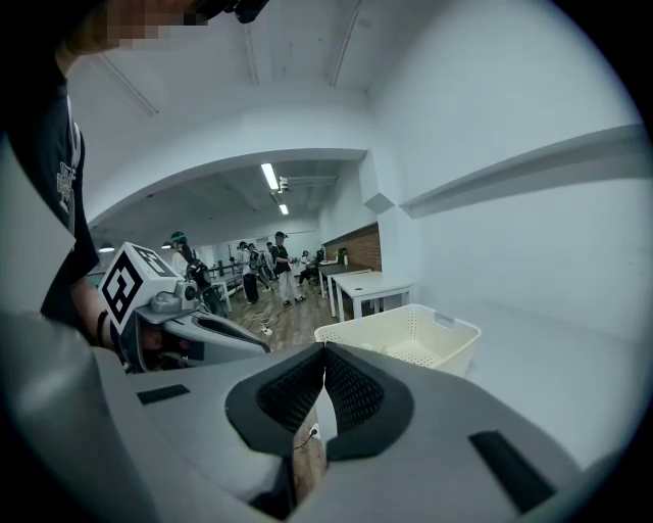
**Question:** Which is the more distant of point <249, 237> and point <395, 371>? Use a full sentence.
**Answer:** Of point <249, 237> and point <395, 371>, the one farther from the camera is point <249, 237>.

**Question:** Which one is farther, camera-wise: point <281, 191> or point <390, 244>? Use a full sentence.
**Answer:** Between point <281, 191> and point <390, 244>, the greater distance from the camera belongs to point <281, 191>.

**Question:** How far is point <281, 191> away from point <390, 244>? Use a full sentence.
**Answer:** A straight line from point <281, 191> to point <390, 244> would be 10 feet long.

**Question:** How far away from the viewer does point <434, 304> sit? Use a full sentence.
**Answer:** The depth of point <434, 304> is 4 feet.

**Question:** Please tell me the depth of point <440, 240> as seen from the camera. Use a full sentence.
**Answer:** Looking through the camera, point <440, 240> is about 4 feet away.

